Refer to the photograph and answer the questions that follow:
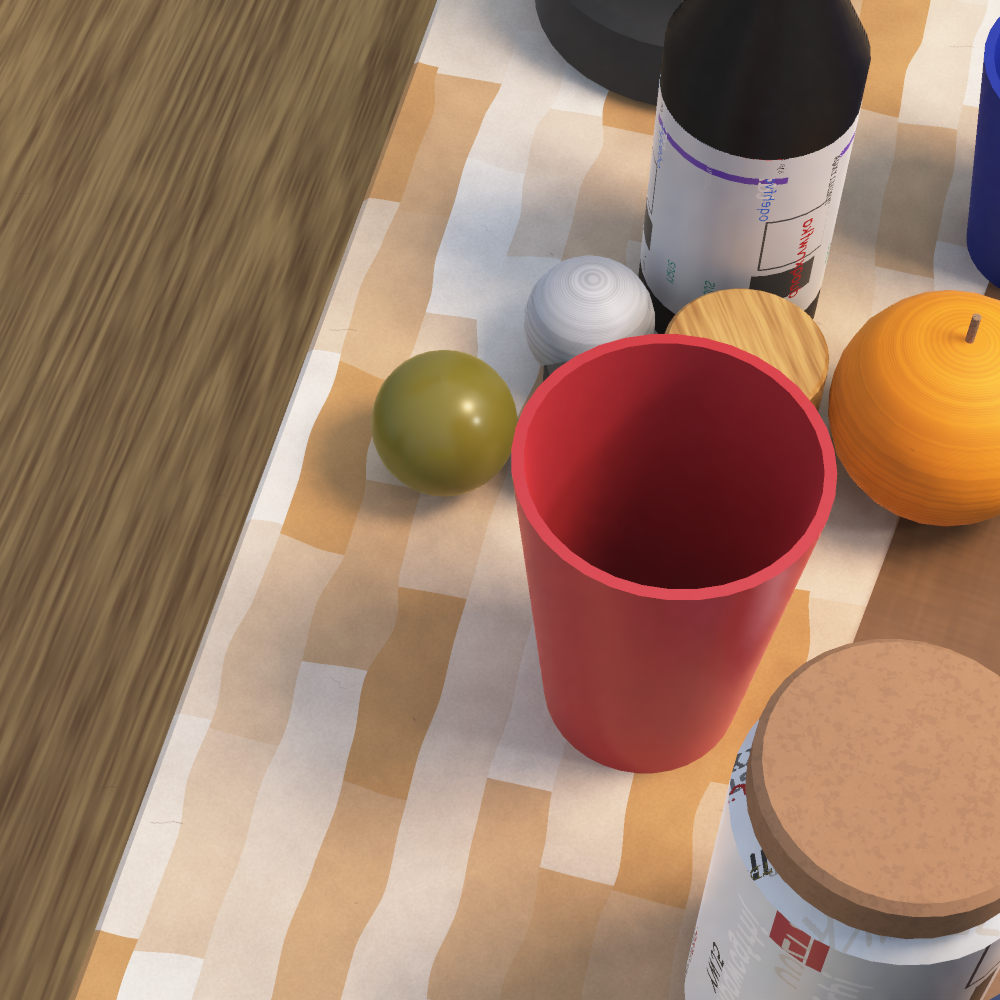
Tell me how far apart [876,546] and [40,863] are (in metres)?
0.84

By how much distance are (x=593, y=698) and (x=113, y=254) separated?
1.14 m

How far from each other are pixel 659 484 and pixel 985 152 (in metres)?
0.16

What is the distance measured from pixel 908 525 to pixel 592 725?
128 millimetres

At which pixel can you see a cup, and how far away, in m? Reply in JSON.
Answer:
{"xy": [666, 511], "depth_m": 0.585}

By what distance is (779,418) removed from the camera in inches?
21.12

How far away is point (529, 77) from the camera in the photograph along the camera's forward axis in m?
0.74

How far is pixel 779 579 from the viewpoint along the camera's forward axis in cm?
50.3

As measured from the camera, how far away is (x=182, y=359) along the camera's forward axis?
157.1 centimetres

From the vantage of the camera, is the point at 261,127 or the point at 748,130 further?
the point at 261,127

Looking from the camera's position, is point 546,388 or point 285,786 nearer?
point 546,388

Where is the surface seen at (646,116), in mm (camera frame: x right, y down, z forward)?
(50, -130, 731)

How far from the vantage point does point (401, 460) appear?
61.7 centimetres

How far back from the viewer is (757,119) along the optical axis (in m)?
0.58

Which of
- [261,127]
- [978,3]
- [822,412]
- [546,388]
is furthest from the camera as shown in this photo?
[261,127]

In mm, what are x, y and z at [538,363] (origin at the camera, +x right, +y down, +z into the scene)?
(12, -42, 671)

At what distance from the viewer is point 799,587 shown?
2.054 feet

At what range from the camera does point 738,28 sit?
57.5 cm
